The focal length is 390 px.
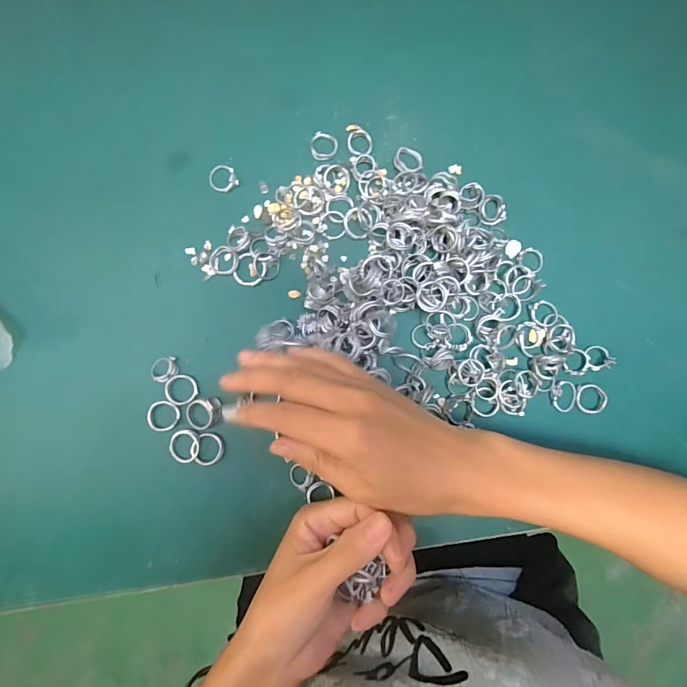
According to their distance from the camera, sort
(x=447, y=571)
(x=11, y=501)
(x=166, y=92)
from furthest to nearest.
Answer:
(x=447, y=571), (x=166, y=92), (x=11, y=501)

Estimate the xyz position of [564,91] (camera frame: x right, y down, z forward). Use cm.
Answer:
(18.7, -21.3, 33.2)

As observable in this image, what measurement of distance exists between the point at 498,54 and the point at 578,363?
268 millimetres

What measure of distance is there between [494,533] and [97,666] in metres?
1.165

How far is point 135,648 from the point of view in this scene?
3.066 feet

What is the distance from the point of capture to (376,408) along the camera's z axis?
0.207 metres

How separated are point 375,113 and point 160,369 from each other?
0.263 meters

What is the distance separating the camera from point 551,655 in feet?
0.722

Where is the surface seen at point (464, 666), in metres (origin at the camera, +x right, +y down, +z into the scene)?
(0.065, 0.172, 0.210)

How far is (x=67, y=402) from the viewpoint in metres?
0.285

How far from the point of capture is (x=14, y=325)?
284 mm

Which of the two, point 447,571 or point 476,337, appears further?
point 447,571

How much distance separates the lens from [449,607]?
29.4 centimetres

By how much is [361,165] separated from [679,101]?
0.945ft

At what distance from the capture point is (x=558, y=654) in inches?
8.75

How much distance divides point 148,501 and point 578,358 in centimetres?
34.0

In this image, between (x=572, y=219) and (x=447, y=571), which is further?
(x=447, y=571)

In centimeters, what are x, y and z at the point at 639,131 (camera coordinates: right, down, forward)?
(25.1, -18.0, 33.3)

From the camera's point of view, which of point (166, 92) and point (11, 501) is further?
point (166, 92)

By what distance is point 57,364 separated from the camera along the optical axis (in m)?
0.284

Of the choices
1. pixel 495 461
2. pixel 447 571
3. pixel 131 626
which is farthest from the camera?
pixel 131 626

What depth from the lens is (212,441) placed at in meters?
0.284

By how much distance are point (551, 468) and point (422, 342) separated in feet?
0.395
